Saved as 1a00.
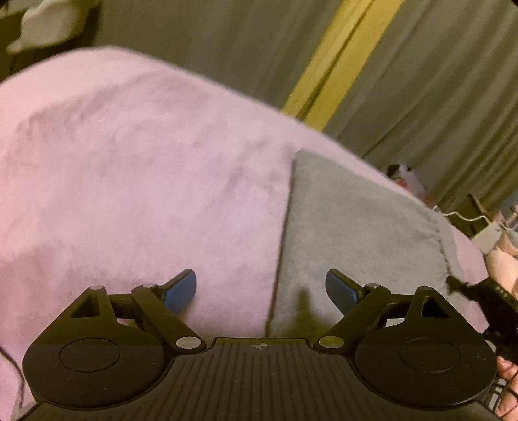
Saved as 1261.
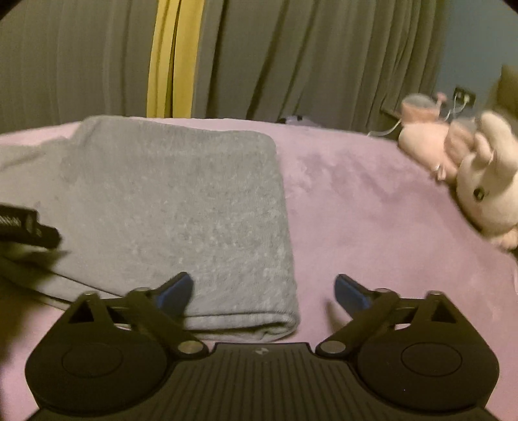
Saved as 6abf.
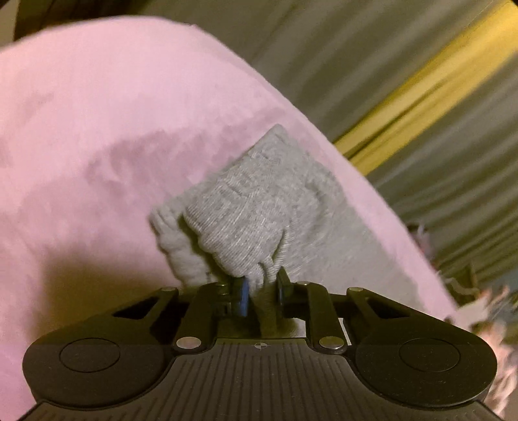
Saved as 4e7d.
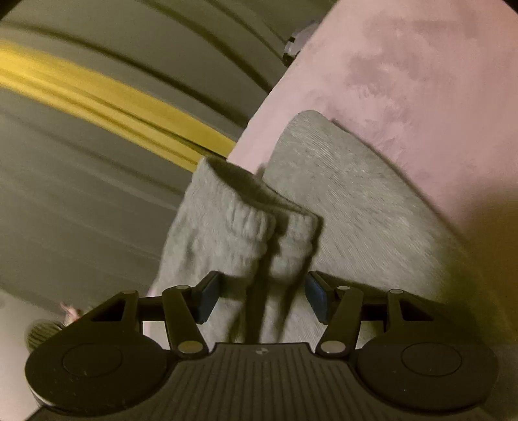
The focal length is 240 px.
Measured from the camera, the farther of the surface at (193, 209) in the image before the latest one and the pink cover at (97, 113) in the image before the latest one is the pink cover at (97, 113) in the image before the latest one.
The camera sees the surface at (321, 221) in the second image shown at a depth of twenty-five centimetres.
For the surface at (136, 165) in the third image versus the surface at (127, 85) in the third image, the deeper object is the surface at (127, 85) in the third image.
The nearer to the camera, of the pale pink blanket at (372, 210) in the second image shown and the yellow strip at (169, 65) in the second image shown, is the pale pink blanket.
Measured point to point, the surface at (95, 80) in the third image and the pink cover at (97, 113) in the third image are five centimetres apart.
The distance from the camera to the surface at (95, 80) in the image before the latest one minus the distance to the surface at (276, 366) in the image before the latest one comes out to eleven centimetres.
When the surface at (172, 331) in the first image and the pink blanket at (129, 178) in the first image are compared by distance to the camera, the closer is the surface at (172, 331) in the first image.
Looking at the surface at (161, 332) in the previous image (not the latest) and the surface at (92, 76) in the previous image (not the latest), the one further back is the surface at (92, 76) in the previous image (not the latest).
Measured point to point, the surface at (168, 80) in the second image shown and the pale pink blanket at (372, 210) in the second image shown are one hundred eleven centimetres apart.
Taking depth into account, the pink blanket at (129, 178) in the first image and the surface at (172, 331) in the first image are twenty-one centimetres apart.
